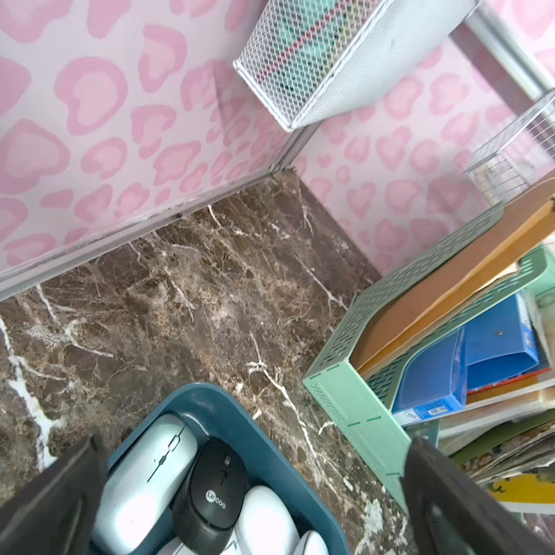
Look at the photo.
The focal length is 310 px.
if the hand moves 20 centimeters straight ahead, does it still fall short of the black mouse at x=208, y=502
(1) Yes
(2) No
(2) No

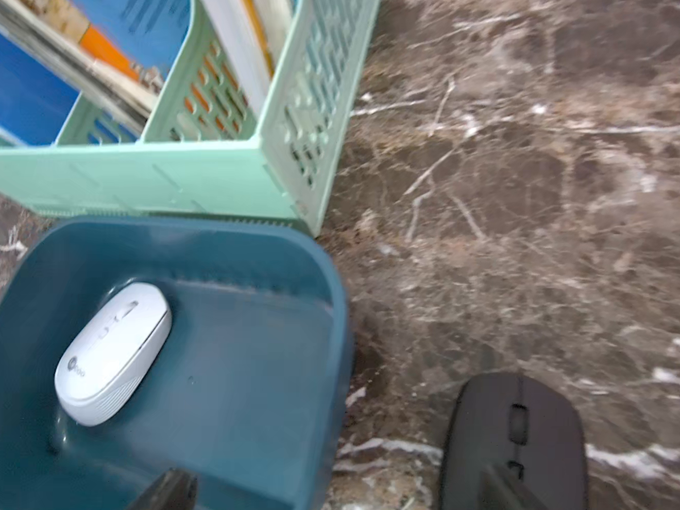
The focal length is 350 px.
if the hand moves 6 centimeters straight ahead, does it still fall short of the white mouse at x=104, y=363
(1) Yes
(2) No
(1) Yes

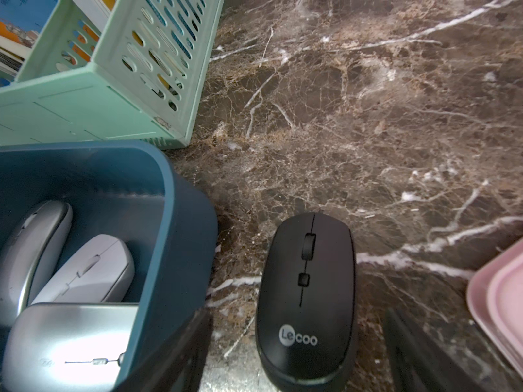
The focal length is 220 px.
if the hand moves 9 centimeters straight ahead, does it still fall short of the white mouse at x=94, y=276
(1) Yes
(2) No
(2) No

